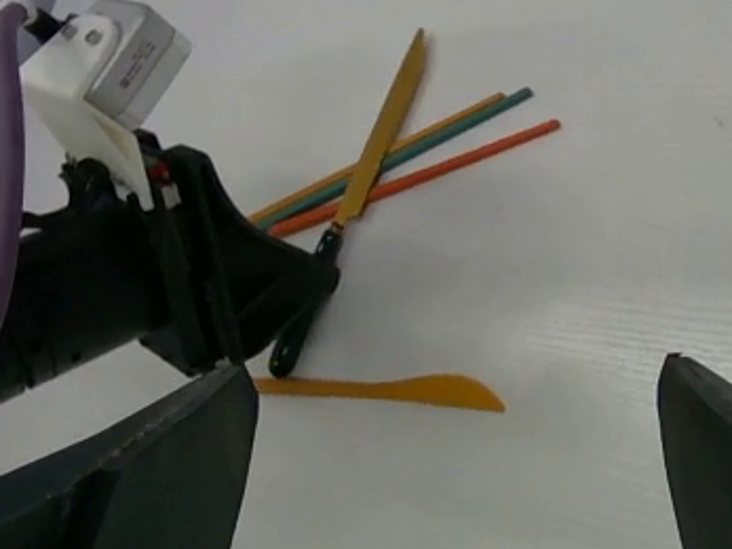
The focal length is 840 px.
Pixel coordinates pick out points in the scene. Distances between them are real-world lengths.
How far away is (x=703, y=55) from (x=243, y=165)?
292 mm

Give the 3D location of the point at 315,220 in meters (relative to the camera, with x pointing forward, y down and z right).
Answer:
(0.459, -0.029, -0.026)

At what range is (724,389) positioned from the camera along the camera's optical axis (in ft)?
0.384

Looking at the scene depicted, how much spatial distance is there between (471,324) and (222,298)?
0.107 metres

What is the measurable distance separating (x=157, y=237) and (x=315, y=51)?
0.211 m

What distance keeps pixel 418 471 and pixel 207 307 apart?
11.5 centimetres

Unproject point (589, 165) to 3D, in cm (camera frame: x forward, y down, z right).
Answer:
(34.5, -4.6, 9.5)

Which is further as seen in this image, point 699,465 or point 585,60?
point 585,60

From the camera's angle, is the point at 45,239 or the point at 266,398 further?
the point at 266,398

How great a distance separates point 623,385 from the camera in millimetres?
310

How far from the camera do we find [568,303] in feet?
1.103

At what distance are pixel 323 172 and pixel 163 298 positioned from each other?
0.481 feet

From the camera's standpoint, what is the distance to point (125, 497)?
10.1 cm

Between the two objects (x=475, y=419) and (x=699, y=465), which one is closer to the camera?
(x=699, y=465)

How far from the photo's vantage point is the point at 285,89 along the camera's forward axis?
51.3cm

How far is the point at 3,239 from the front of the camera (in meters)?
0.285

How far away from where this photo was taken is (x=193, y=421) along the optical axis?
12.2 centimetres

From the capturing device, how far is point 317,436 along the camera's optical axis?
1.376ft

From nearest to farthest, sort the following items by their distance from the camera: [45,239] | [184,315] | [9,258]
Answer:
1. [9,258]
2. [45,239]
3. [184,315]

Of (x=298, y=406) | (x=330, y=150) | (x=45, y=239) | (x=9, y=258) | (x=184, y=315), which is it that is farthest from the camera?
(x=330, y=150)

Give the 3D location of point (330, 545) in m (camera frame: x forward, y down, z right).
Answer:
(0.395, 0.127, -0.016)

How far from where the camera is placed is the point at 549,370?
33.5 centimetres

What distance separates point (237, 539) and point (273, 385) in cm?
8.0
